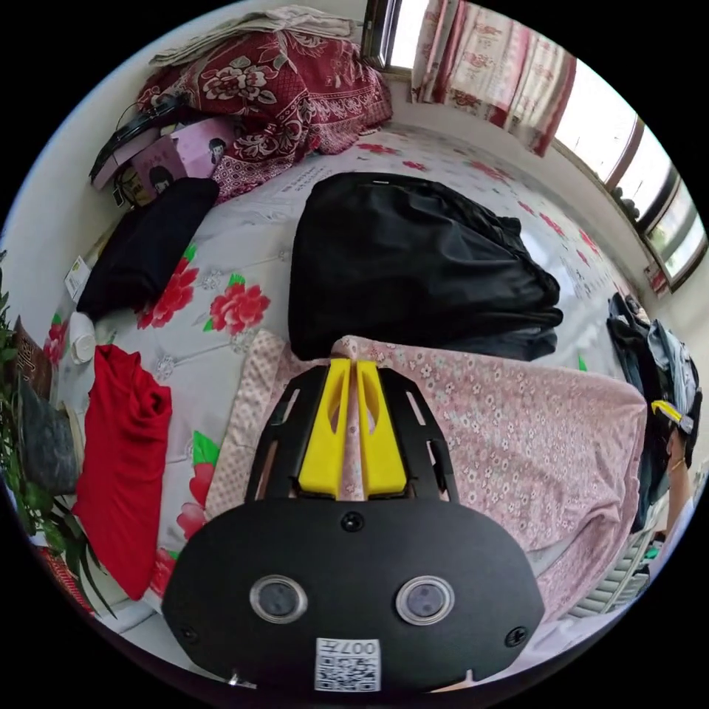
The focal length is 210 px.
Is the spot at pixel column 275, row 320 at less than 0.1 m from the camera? No
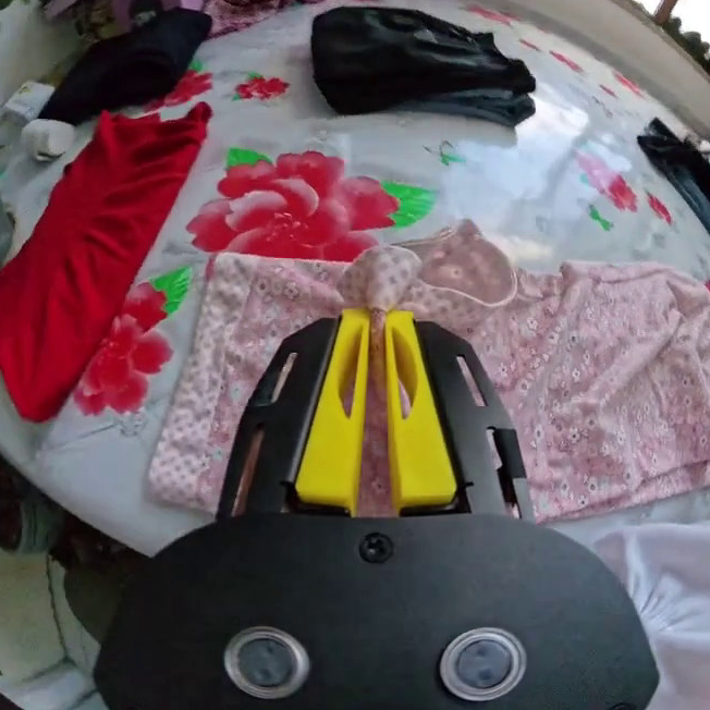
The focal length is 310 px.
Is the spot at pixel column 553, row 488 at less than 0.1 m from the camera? No
